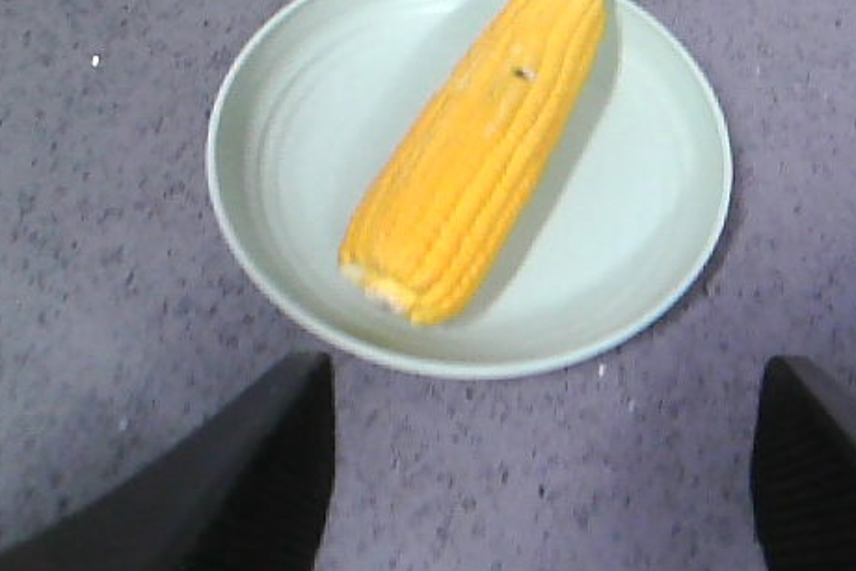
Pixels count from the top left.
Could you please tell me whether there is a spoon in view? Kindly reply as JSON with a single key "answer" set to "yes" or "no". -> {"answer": "no"}
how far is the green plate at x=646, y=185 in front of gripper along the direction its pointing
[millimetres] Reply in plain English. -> Around 223 millimeters forward.
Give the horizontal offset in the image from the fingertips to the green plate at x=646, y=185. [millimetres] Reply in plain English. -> 37 millimeters to the right.
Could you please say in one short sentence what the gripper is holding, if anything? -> The gripper is open and isn't holding anything.
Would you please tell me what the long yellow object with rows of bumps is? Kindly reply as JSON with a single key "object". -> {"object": "corn on the cob"}
